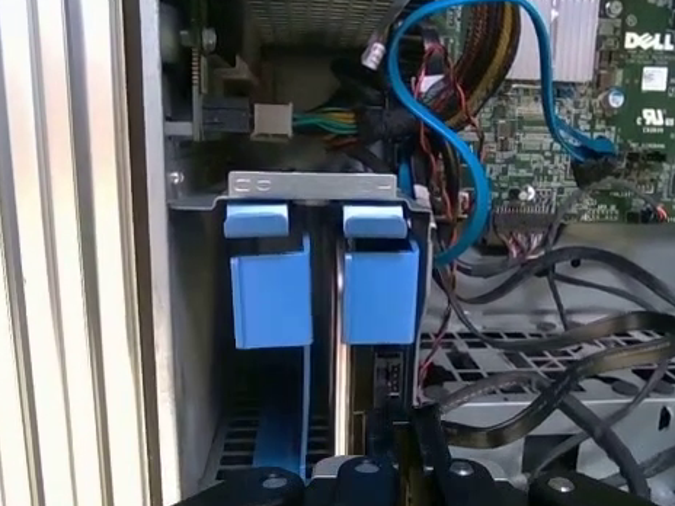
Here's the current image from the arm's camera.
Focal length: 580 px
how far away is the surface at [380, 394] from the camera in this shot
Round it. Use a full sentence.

From the viewpoint of this photo, the surface at [380, 394] is 17 cm away.

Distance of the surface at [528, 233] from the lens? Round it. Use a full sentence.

Relative to the camera, the surface at [528, 233] sits at a depth of 30 cm.

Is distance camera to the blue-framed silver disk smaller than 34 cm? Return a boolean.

True

